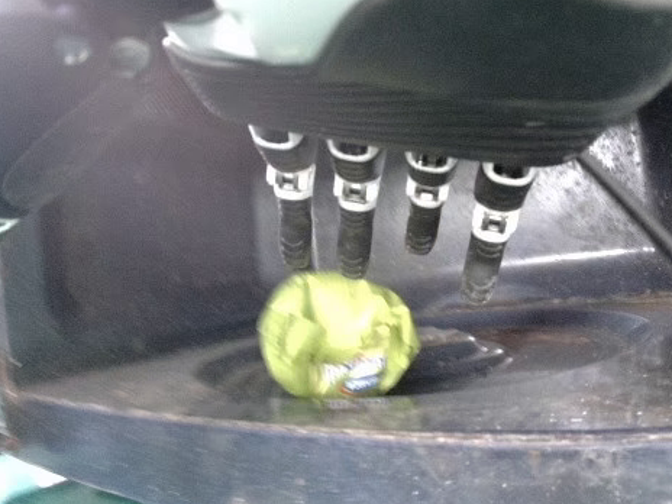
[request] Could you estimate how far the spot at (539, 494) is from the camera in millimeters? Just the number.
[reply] 102
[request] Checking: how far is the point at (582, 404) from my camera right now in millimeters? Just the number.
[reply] 121
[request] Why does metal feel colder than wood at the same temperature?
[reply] Metal conducts heat away from your skin faster than wood does.
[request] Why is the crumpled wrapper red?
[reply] It isn't red; the crumpled wrapper is yellow-green.
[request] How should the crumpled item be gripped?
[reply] Gently, from both sides
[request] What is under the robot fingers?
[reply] A crumpled yellow-green wrapper is under the robot fingers.
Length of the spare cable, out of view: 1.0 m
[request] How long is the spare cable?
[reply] 1.0 m
